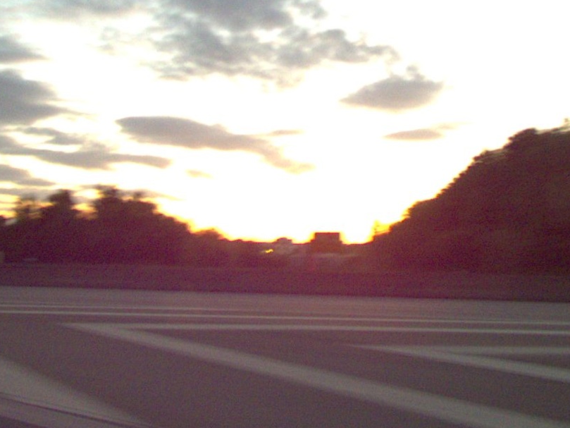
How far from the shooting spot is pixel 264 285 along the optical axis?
1019 inches

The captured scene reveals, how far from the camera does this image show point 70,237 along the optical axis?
66980mm

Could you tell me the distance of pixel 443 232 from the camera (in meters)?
72.3

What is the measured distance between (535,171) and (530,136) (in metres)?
5.51

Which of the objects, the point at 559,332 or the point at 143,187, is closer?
the point at 559,332

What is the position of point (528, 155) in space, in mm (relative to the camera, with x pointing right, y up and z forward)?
(22545, 5324, 66884)

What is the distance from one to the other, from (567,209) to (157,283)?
40468 mm

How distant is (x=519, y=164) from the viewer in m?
67.5

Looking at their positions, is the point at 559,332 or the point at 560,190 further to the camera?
the point at 560,190

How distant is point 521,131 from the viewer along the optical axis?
70.0 metres

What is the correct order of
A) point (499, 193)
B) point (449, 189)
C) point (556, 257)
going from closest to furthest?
point (556, 257), point (499, 193), point (449, 189)

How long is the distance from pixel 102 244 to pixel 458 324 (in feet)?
195

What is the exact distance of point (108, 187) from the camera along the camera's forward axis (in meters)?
75.6

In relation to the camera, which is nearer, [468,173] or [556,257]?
[556,257]

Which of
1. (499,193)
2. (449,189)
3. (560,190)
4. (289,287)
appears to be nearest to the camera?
(289,287)

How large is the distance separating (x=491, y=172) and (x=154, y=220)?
34.0 meters

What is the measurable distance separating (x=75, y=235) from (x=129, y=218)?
6.08 m

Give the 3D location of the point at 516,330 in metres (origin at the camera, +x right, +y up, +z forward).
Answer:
(3.23, -1.59, 10.11)

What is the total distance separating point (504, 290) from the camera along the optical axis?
24395 millimetres

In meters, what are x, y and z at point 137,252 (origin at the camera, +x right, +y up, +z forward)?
(-14.58, -3.72, 68.47)

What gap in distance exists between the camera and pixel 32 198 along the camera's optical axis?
78.2 meters

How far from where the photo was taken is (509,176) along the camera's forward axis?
6706 cm

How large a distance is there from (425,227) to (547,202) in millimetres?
15405
